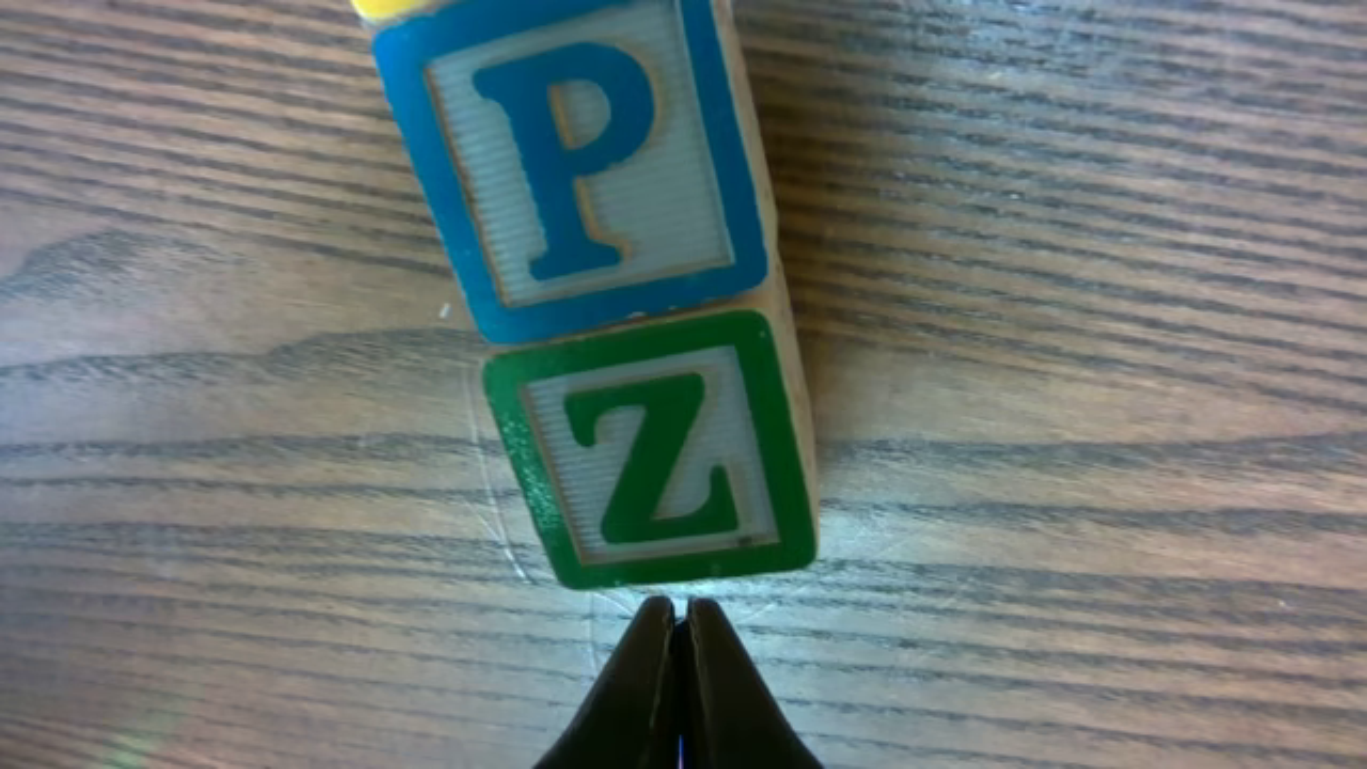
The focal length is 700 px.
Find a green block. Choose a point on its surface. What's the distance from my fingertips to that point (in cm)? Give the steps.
Where the fingertips would meet: at (675, 635), depth: about 9.5 cm
Green block: at (643, 413), depth: about 7.1 cm
Forward = object depth - fingertip depth = 7.1 - 9.5 = -2.4 cm
Right of the fingertips: about -0.3 cm
Down from the fingertips: about -3.2 cm
Total distance = sqrt(forward^2 + right^2 + down^2) = sqrt((-2.4)^2 + (-0.3)^2 + (-3.2)^2) = 4.0 cm
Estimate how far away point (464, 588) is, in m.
0.122
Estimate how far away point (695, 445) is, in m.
0.072
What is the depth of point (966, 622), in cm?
11.0
